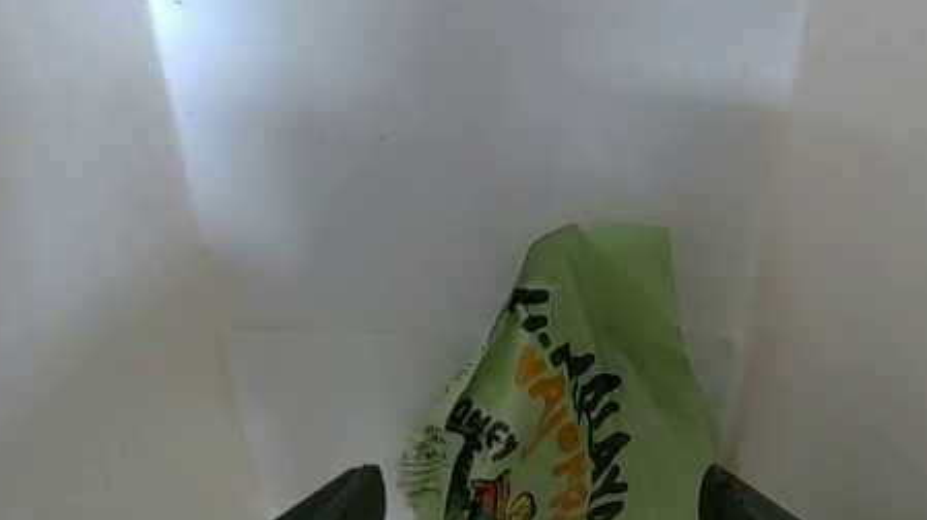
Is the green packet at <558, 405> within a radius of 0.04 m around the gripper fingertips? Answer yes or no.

Yes

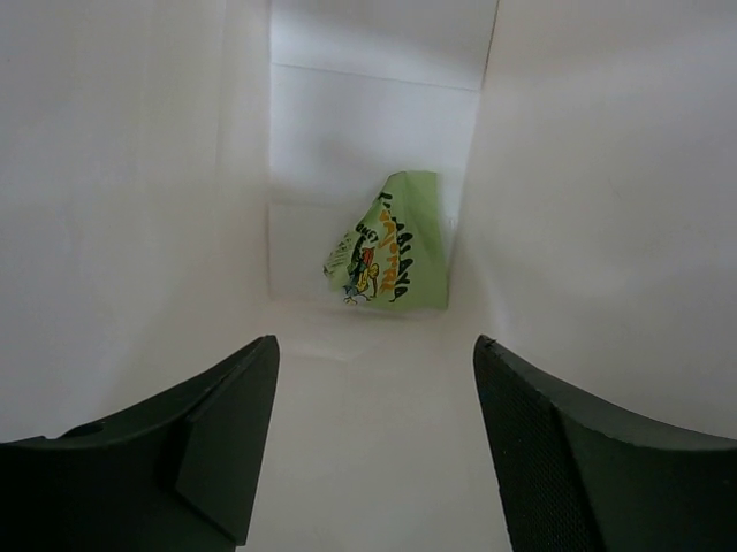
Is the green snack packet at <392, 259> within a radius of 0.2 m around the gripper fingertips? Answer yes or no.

Yes

